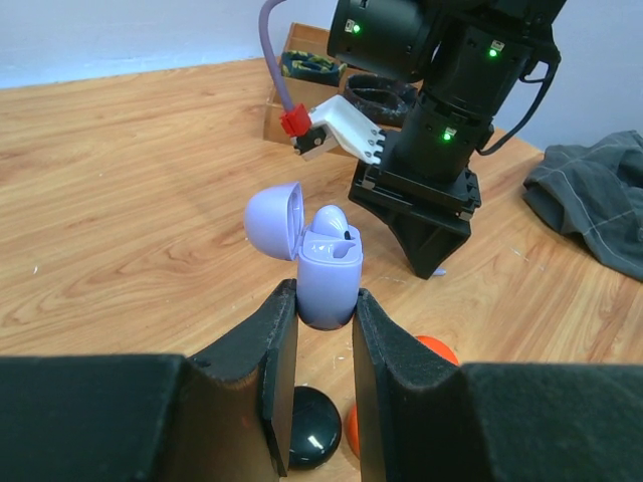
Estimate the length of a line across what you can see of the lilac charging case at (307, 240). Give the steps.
Physical size ≈ 4.7 cm
Edges: (272, 187), (353, 310)
Apparent size = √((353 - 272)² + (310 - 187)²) = 147 px
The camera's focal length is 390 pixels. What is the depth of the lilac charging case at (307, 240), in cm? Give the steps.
Distance = focal length · physical size / apparent size = 390 · 4.7 / 147 = 12.5 cm
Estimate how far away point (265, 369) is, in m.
0.08
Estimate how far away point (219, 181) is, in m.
0.41
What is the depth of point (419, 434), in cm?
3.9
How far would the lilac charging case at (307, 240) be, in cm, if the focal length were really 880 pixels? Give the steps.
Distance = focal length · physical size / apparent size = 880 · 4.7 / 147 = 28.1 cm
